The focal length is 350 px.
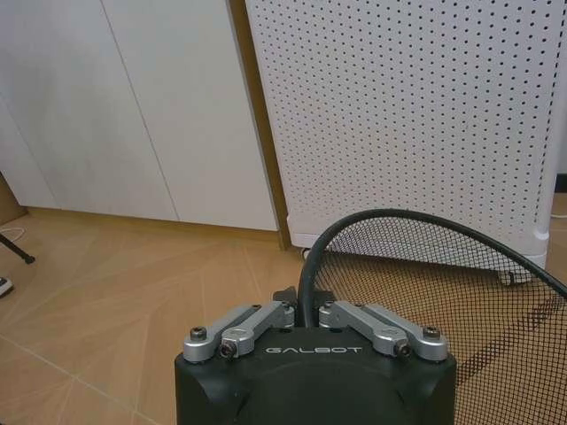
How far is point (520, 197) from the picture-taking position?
2.025 feet

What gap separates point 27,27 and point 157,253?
32.05 inches

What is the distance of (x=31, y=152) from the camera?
145.2cm

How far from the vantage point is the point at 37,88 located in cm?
121.4

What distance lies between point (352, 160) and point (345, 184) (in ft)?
0.198

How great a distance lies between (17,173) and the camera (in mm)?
1611

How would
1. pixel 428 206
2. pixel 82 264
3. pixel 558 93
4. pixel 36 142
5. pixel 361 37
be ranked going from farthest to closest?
1. pixel 36 142
2. pixel 82 264
3. pixel 428 206
4. pixel 361 37
5. pixel 558 93

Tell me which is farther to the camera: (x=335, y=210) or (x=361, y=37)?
(x=335, y=210)

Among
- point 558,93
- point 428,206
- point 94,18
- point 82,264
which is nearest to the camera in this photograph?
point 558,93

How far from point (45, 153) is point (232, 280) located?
1.027 m

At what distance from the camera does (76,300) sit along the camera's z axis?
101.5 cm

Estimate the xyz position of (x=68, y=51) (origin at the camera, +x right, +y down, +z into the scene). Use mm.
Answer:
(-650, -506, 1051)

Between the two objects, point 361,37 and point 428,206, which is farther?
point 428,206

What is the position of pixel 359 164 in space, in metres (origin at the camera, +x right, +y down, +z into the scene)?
(0.161, -0.114, 0.737)

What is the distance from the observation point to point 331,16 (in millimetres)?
627

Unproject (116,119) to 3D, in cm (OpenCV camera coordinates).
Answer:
(-52.4, -31.0, 109.4)

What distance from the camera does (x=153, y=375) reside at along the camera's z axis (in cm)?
70.0

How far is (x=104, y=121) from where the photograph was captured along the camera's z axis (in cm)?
112.8

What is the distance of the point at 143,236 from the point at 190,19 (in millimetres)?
806

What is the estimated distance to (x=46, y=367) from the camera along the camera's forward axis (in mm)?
784

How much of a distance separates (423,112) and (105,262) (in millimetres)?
1087

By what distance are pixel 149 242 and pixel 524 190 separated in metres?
1.135

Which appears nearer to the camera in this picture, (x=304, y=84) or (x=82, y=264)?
(x=304, y=84)
